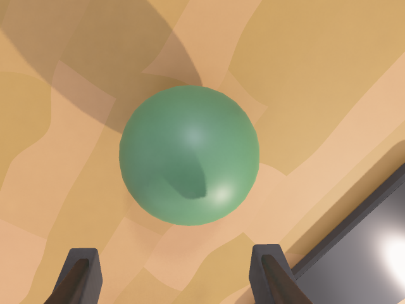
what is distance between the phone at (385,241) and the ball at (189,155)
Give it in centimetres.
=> 14.8 centimetres
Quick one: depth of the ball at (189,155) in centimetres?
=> 9.6 centimetres
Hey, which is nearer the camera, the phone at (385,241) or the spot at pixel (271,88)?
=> the spot at pixel (271,88)
